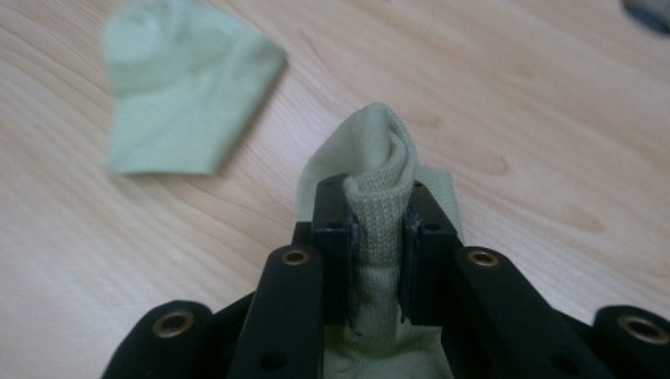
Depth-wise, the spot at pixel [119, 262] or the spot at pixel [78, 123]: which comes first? the spot at pixel [119, 262]
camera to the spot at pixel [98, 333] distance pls ~142 mm
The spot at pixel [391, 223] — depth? ~87 mm
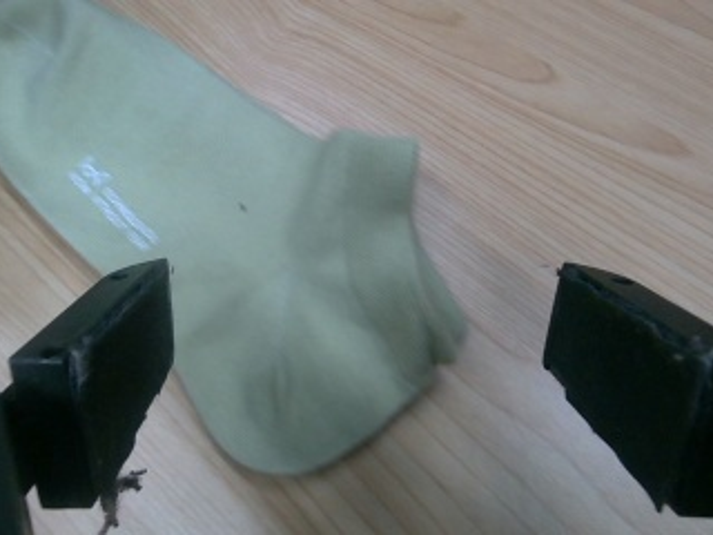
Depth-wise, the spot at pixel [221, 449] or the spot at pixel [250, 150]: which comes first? the spot at pixel [221, 449]
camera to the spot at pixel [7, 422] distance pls ~56 mm
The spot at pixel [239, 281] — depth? ~141 mm
